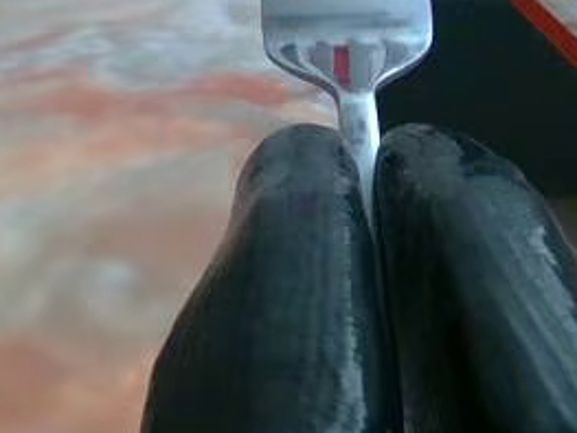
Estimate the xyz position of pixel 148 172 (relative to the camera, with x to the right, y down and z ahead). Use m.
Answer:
(-0.058, -0.018, 0.365)

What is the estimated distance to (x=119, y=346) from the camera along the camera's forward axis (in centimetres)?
26.4

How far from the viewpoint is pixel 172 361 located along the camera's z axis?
2.74 inches

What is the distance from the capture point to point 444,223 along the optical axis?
7.4cm

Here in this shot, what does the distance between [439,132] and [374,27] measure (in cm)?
2.9

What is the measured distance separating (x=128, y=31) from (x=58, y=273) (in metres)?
0.275

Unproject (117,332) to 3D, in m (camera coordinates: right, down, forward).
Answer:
(-0.053, 0.036, 0.269)

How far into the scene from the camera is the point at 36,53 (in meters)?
0.499

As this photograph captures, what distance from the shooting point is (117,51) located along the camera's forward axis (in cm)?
50.3

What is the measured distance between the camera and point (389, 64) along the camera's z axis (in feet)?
0.376

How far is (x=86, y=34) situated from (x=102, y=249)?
0.260 m

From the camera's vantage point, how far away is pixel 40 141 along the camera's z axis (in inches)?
15.45

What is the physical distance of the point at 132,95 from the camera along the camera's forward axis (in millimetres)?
441

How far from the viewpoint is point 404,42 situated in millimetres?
116

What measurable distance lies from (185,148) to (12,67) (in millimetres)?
154

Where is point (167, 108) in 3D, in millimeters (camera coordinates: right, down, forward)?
(-59, -52, 426)

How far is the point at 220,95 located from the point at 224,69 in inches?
1.63

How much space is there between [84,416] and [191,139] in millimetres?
181
